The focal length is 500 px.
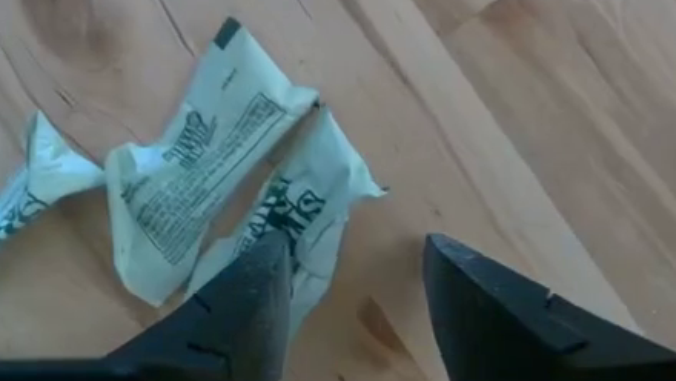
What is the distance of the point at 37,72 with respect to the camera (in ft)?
0.38

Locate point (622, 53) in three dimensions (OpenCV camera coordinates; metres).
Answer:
(0.060, -0.029, 0.106)

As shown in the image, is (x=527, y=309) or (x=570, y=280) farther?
(x=570, y=280)

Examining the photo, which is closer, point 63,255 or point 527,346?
point 527,346

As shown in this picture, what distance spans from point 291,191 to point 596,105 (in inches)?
2.69

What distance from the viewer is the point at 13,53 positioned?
11.6 centimetres

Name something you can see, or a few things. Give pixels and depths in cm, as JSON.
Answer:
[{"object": "packet", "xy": [311, 195], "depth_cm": 11.0}]

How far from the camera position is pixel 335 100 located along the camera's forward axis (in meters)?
0.11

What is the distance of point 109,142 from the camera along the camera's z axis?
0.12 meters

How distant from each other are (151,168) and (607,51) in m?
0.10

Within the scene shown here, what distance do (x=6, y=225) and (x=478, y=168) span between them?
0.11 m

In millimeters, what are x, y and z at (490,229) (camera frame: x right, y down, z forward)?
(34, 9, 113)

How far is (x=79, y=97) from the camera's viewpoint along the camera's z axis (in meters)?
0.12

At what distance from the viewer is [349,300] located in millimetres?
116

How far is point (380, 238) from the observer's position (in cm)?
11.4

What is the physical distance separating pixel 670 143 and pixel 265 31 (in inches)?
3.59

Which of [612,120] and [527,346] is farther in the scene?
[612,120]

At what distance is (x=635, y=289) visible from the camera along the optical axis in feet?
0.37
